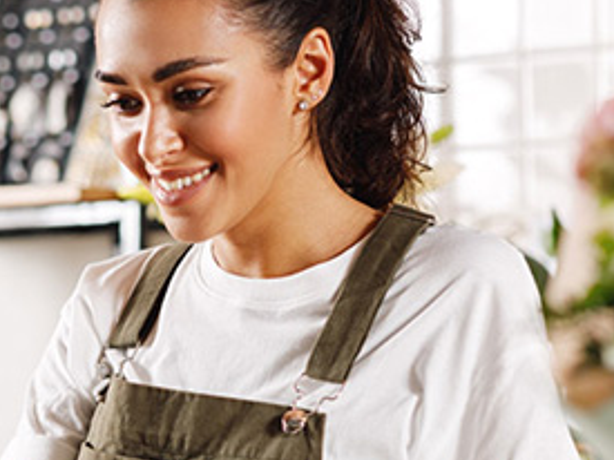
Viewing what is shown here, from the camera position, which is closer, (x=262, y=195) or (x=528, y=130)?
(x=262, y=195)

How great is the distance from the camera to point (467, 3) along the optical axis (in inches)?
131

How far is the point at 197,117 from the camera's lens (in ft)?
6.28

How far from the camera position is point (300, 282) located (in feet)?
6.33

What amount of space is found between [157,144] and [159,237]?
1.37 m

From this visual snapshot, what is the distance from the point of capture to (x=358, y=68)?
2.07 metres

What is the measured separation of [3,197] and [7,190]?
1 centimetres

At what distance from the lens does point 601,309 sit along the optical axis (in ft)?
3.16

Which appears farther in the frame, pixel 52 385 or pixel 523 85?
pixel 523 85

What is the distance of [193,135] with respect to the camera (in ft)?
6.27

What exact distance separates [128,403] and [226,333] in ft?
0.37

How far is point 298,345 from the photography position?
1.89 metres

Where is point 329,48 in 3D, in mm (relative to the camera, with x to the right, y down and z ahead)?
(22, -178, 2035)

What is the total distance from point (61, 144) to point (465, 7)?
688mm

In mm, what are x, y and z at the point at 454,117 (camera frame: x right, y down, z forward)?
(234, -179, 3312)

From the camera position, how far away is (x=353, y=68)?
207 cm

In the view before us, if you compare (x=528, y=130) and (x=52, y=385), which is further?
(x=528, y=130)

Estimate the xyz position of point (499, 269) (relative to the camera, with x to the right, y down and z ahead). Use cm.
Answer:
(17, 4, 189)

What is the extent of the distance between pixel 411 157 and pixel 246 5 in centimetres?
27

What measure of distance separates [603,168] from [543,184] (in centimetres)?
225

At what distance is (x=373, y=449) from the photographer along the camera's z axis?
5.91 feet
